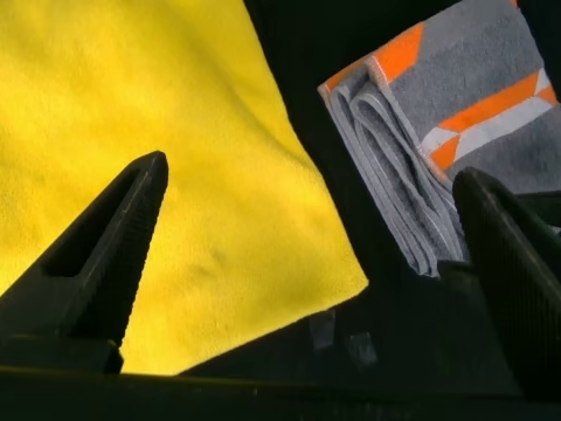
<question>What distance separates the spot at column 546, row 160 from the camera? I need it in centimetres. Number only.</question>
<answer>32.4</answer>
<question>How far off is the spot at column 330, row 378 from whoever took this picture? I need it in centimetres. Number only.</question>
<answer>28.5</answer>
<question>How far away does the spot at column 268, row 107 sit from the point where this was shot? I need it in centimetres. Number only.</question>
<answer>27.0</answer>
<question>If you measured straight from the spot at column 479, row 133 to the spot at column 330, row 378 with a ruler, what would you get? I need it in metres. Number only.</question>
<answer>0.225</answer>
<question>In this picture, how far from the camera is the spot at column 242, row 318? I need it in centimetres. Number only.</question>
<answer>26.5</answer>
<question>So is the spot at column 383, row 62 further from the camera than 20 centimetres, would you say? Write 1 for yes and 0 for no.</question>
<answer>1</answer>
